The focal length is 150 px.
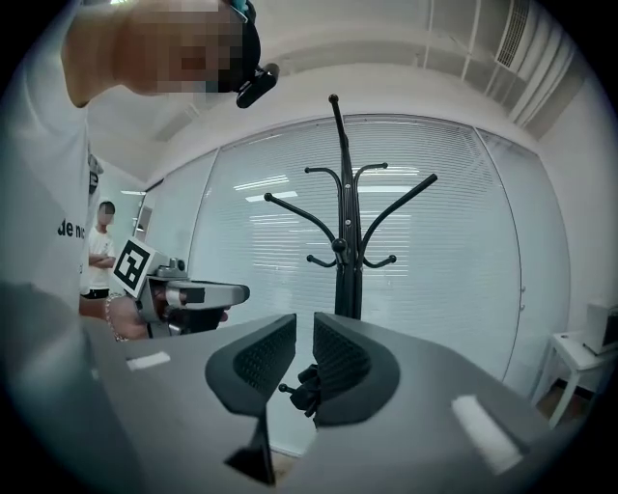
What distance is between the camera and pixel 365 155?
32.39 inches

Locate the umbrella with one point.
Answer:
[307,387]

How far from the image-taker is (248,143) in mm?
1128

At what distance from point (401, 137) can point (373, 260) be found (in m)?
0.890

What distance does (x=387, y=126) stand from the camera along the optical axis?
0.825 meters

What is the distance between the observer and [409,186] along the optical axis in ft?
2.297

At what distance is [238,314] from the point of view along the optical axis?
0.840 metres

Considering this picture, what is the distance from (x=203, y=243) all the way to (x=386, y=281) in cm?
128.1

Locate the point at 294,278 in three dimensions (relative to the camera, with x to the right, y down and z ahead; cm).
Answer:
(-8.3, 18.7, 79.9)

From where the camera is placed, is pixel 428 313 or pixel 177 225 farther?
pixel 177 225

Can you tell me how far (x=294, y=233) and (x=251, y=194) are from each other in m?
0.459

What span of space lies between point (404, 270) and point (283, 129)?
1.370 metres

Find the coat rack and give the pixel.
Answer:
[347, 242]

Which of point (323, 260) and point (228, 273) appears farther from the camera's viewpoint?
point (228, 273)

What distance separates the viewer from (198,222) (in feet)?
3.500

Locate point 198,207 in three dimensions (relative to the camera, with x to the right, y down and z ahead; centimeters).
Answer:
(-98.3, -33.0, 109.7)

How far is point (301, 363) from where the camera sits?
0.695 meters

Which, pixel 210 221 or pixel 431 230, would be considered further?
pixel 210 221

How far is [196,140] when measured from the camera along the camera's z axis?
124.4 centimetres
